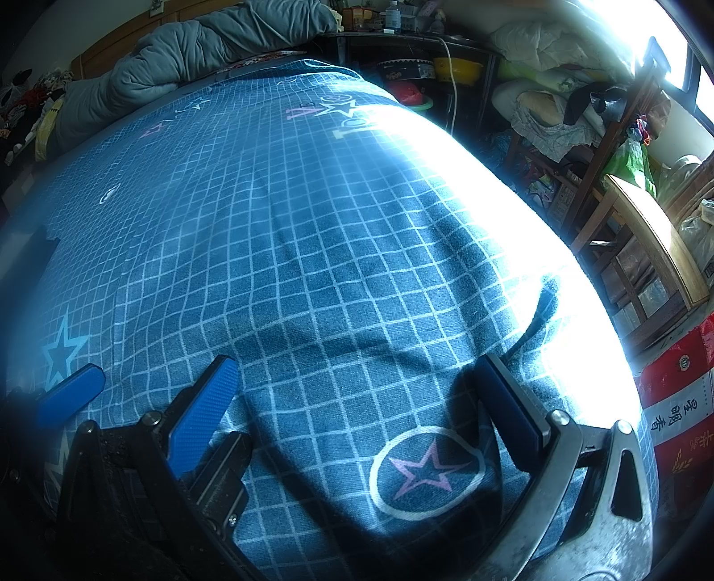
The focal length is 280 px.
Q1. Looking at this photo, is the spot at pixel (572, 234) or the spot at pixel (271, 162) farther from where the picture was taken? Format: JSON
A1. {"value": "spot at pixel (572, 234)"}

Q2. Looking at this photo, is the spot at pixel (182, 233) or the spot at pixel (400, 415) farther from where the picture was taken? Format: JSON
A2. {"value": "spot at pixel (182, 233)"}

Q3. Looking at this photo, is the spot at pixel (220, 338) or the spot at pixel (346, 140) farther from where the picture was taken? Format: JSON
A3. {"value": "spot at pixel (346, 140)"}

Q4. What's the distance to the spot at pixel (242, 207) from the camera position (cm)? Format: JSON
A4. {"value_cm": 18.1}

